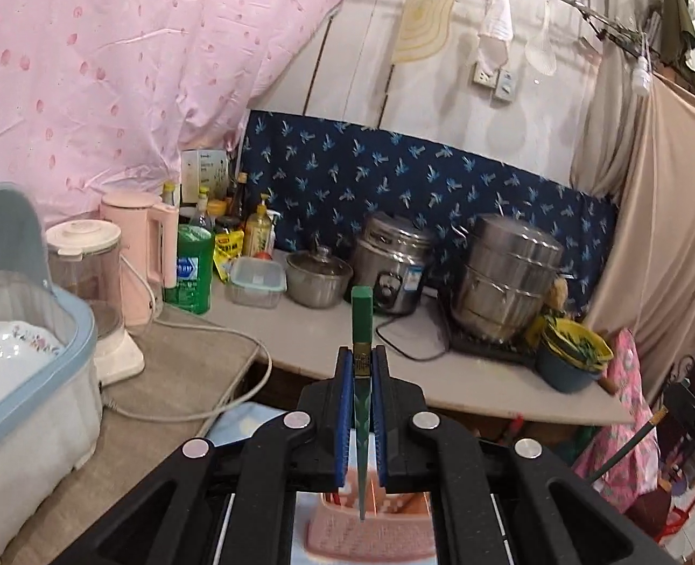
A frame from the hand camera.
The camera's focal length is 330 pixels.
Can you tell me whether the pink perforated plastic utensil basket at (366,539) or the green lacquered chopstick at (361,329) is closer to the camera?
the green lacquered chopstick
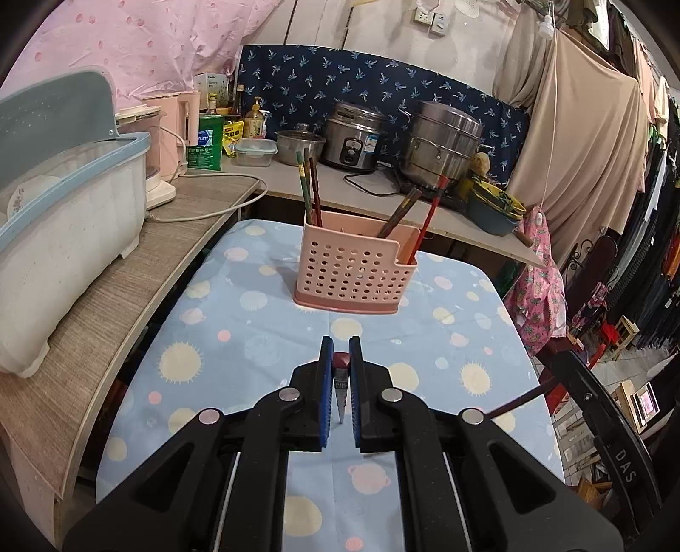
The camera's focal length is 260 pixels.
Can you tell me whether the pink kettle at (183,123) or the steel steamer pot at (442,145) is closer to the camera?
the pink kettle
